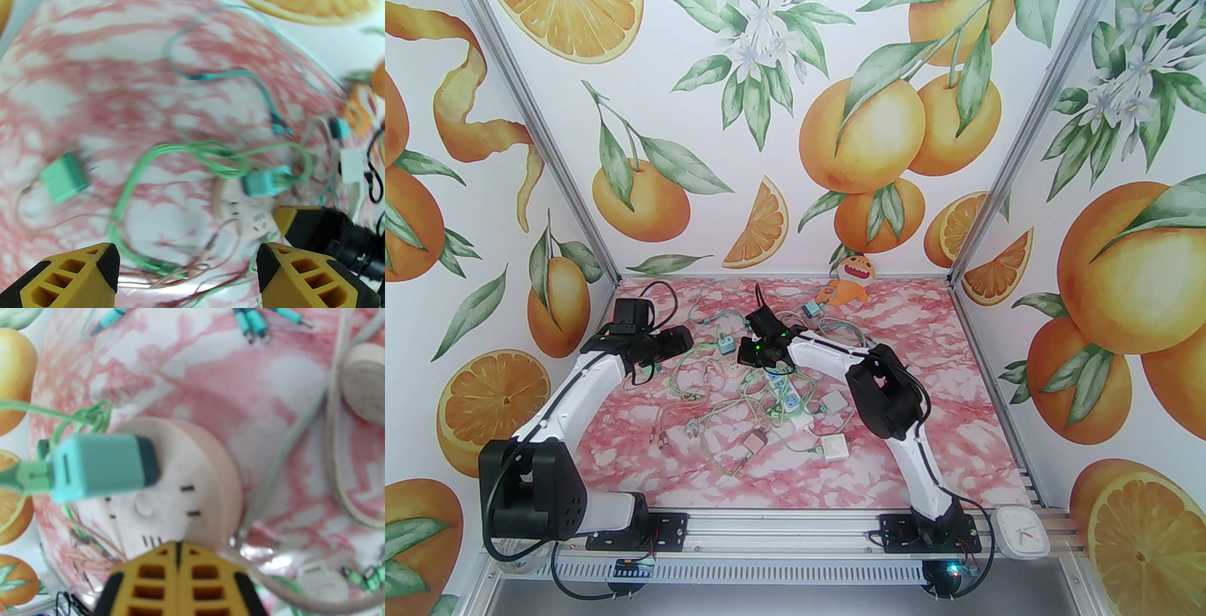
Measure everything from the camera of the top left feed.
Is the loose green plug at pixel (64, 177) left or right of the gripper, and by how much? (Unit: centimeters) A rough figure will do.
left by 11
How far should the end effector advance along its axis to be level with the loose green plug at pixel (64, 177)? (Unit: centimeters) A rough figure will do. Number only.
9
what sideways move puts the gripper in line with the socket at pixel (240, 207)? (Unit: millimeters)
right by 74
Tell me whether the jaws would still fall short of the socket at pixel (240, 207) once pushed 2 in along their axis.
yes
